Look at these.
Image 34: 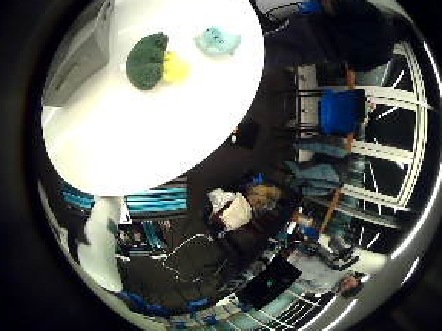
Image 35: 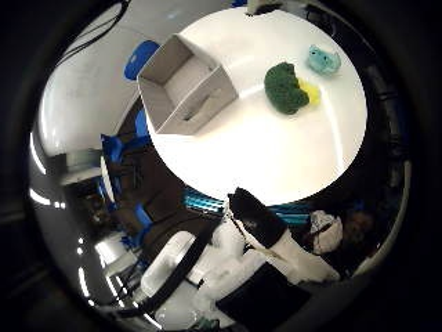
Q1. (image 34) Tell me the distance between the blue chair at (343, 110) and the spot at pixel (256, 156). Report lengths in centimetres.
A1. 116.5

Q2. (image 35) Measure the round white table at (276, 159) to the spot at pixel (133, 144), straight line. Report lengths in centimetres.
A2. 106.7

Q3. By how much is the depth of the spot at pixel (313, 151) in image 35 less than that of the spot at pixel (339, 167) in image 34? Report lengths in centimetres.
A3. 48.8

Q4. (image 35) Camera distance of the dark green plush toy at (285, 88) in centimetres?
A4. 17.3

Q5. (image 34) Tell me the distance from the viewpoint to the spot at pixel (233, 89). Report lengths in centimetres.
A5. 33.8

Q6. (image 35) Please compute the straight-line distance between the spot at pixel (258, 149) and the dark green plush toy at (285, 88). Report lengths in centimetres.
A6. 18.6

